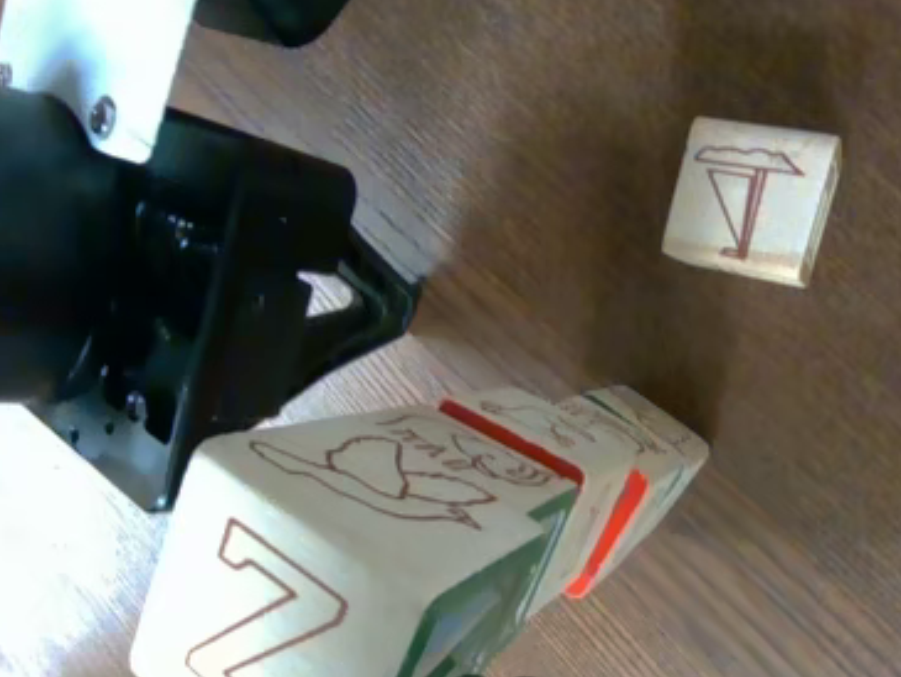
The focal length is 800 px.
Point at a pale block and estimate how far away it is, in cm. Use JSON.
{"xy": [761, 174], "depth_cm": 16.8}
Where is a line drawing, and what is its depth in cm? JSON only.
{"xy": [245, 564], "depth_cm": 9.0}
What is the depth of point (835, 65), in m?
0.19
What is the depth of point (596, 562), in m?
0.16
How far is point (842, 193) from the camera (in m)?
0.19
